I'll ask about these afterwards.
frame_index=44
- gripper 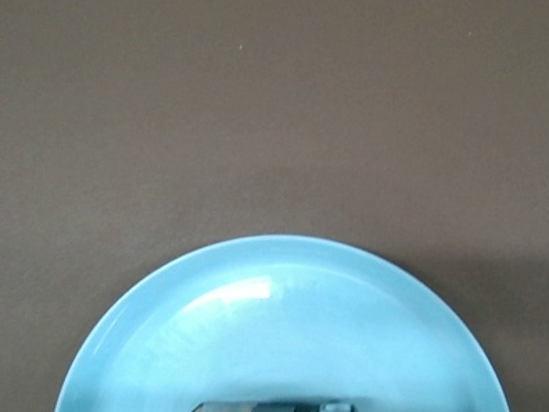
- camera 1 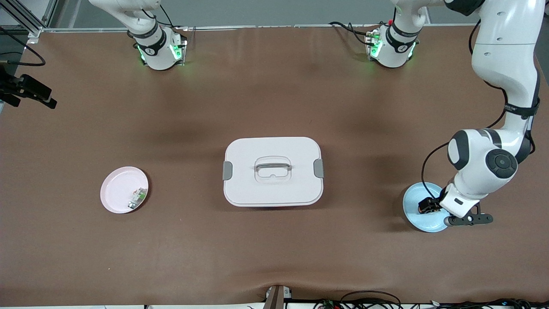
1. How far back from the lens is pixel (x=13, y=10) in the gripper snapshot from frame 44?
26.2 cm
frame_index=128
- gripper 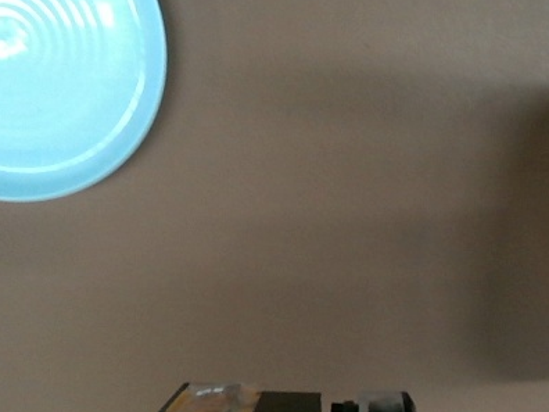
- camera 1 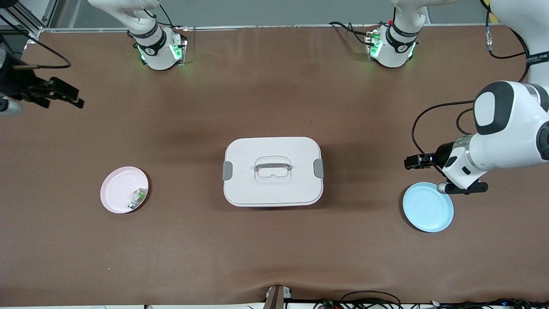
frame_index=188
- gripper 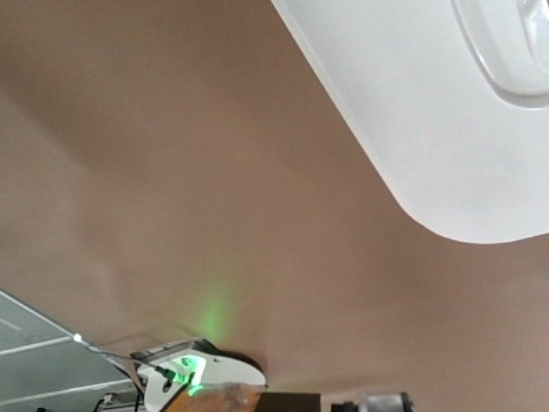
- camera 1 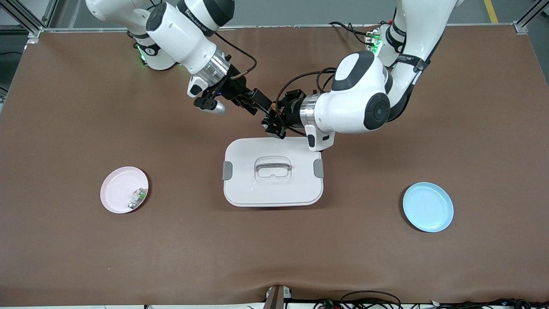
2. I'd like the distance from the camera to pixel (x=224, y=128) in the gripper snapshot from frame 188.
50.3 cm
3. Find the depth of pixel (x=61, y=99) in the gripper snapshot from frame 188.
50.6 cm
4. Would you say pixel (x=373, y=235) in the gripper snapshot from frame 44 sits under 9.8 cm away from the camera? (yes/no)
no
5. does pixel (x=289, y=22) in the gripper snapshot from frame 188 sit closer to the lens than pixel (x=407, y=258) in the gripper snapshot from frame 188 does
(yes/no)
yes
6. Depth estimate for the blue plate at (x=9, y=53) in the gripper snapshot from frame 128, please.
33.9 cm
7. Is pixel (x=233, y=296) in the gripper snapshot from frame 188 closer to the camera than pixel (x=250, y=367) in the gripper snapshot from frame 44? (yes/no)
no
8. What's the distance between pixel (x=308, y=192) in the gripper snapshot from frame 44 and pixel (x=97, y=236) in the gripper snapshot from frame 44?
9.4 cm
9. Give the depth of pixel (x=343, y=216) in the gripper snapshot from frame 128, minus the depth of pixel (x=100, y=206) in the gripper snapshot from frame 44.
15.3 cm
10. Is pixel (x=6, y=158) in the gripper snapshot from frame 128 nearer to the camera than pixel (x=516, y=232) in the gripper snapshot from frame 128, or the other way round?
pixel (x=6, y=158) in the gripper snapshot from frame 128
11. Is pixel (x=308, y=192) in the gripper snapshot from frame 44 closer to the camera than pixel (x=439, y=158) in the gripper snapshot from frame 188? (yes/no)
yes
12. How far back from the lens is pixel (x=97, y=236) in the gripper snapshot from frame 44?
24.2 cm
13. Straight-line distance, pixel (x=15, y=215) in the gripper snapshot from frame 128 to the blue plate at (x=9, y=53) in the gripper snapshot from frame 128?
10.2 cm
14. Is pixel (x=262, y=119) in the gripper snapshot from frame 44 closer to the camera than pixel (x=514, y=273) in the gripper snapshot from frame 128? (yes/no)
yes
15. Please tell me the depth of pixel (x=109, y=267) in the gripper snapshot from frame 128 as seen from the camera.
38.6 cm
